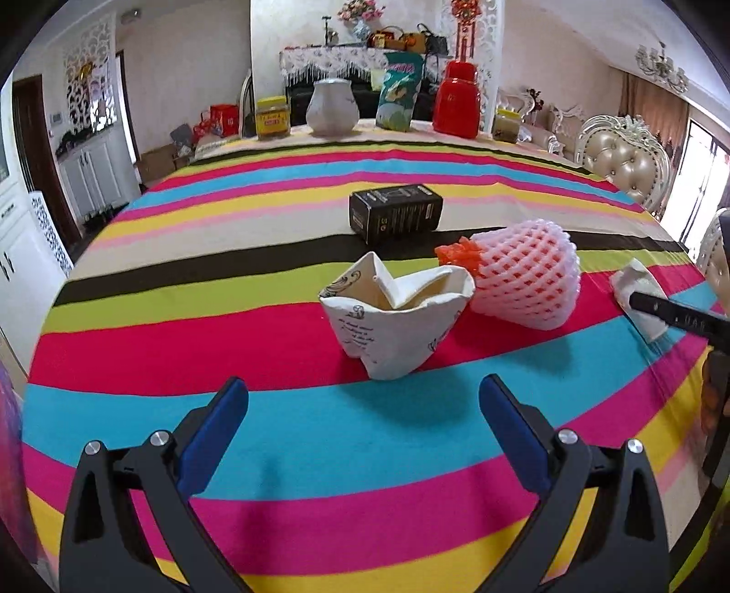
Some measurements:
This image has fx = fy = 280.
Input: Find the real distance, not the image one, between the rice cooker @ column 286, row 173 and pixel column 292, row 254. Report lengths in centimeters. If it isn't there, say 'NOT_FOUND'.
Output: NOT_FOUND
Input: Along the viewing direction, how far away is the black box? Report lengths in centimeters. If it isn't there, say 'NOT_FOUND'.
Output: 24.5 centimetres.
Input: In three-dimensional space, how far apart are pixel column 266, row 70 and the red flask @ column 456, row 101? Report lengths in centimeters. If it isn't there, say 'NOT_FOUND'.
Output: 210.4 centimetres.
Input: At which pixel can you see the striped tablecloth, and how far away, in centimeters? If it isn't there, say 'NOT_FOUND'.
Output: column 274, row 438, 13.1 centimetres
